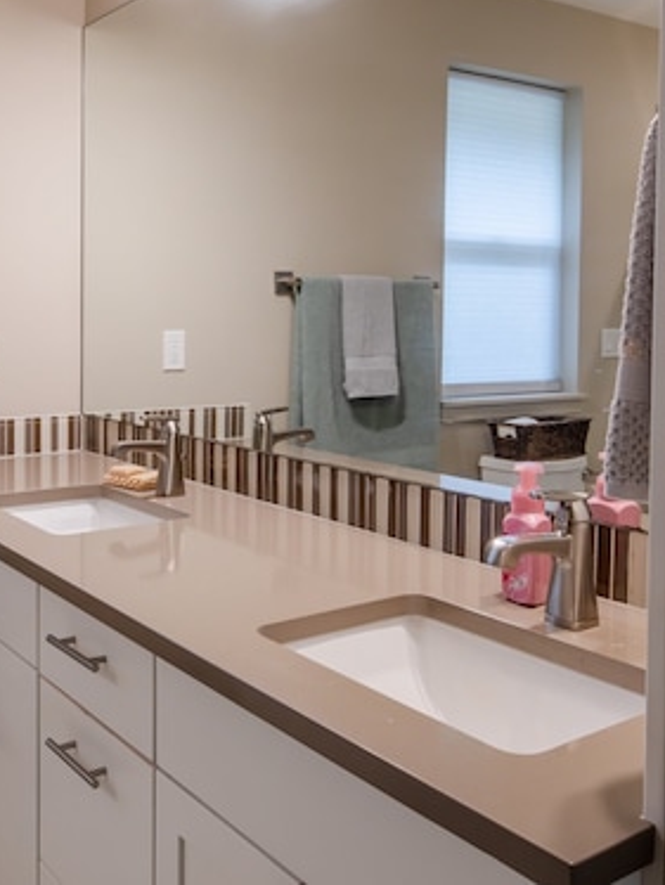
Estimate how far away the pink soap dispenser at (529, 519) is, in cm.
130.6
